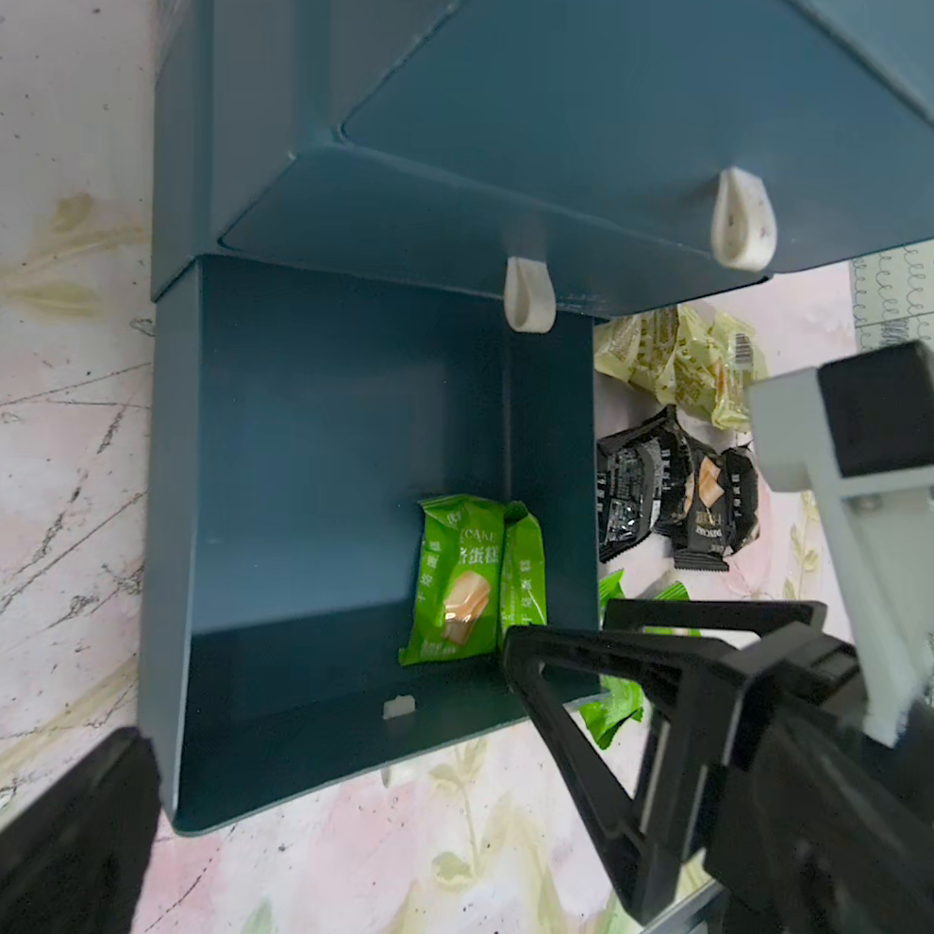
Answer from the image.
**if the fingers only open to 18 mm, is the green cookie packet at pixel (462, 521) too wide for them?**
yes

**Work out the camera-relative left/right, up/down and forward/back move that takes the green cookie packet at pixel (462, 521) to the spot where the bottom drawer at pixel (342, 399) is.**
left: 54 mm / up: 54 mm / back: 12 mm

